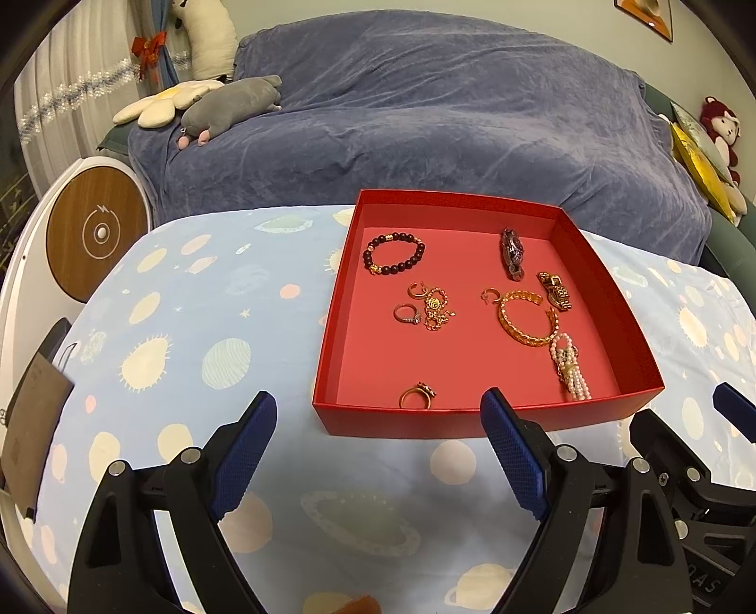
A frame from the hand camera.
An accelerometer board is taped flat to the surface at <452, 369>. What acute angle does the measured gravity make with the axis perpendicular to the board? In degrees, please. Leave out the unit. 2
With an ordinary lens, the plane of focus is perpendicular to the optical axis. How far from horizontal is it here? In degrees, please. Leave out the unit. 42
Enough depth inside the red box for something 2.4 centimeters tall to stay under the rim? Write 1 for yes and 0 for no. 1
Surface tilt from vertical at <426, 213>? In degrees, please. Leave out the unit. 4
